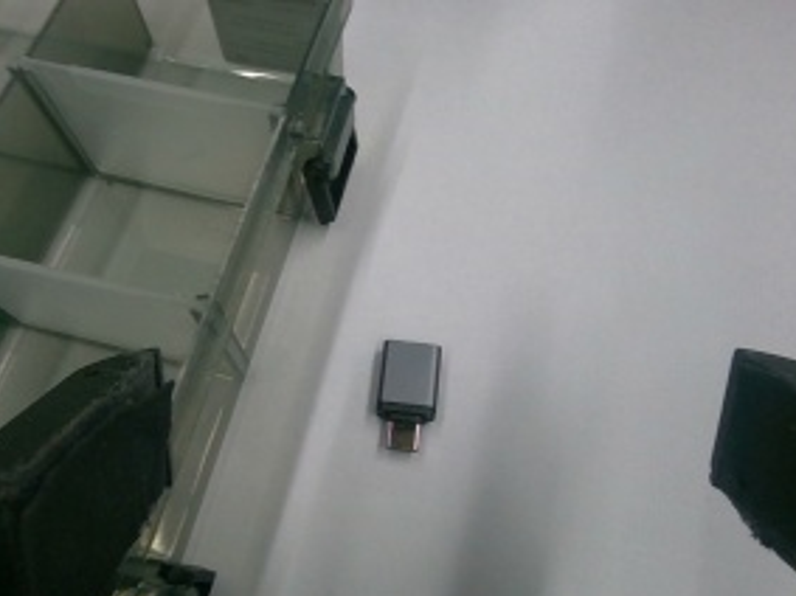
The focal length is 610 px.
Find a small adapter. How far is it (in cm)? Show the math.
Position in the image: (412, 364)
Edges: (403, 451), (412, 344)
Apparent size = √((412 − 403)² + (451 − 344)²) = 107 px
Actual size ≈ 2.6 cm
Depth = focal length × actual size / apparent size = 610 × 2.6 / 107 = 14.8 cm
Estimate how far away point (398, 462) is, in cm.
14.9
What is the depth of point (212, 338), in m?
0.120
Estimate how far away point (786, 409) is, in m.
0.078
